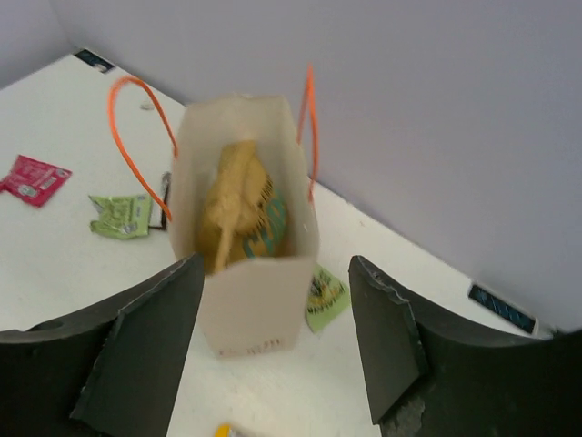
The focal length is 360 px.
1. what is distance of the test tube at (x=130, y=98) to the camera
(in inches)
I can't see the test tube here.
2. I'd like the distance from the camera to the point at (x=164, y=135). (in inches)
~28.0 inches.
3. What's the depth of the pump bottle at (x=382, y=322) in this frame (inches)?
The camera can't see the pump bottle from here.
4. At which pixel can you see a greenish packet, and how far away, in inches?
(x=325, y=295), 21.6 inches
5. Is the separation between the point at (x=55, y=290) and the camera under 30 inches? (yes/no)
Yes.
